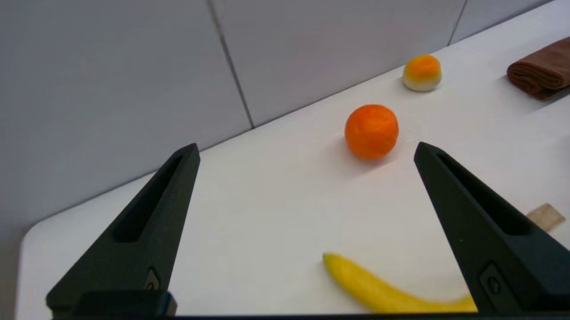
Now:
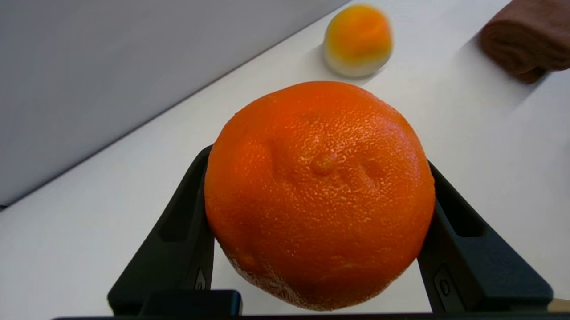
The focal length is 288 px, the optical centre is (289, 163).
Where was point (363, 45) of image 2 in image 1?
[423, 72]
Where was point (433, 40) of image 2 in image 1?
[476, 75]
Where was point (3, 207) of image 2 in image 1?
[252, 128]
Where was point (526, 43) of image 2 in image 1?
[532, 74]
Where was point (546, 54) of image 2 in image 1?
[546, 79]
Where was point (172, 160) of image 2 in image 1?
[320, 119]
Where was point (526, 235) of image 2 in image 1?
[523, 179]
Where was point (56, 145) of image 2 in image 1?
[279, 103]
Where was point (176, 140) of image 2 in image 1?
[323, 111]
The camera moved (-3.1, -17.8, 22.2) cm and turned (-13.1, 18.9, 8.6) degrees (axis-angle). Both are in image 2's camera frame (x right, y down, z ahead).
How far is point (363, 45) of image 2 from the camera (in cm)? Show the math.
In image 1: (423, 72)
Lens distortion: small
With the camera's turn undone = (423, 72) rotated by (13.1, -18.9, -8.6) degrees = (308, -9)
Shift in x = 308 - 363 = -55 px
Pixels from centre = 308 - 289 = 19 px
Depth = (focal length · move right - pixels from centre · move ahead) / shift = (288 · (-3.1) - 19 · 22.2) / (-55) = (-892.8 - 421.8) / (-55) = -1314.6 / (-55) = 23.9 cm
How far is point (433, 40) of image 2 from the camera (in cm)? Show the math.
In image 1: (476, 75)
Lens distortion: small
With the camera's turn undone = (476, 75) rotated by (13.1, -18.9, -8.6) degrees = (355, -6)
Shift in x = 355 - 433 = -78 px
Pixels from centre = 355 - 289 = 66 px
Depth = (focal length · move right - pixels from centre · move ahead) / shift = (288 · (-3.1) - 66 · 22.2) / (-78) = (-892.8 - 1465.2) / (-78) = -2358 / (-78) = 30.2 cm
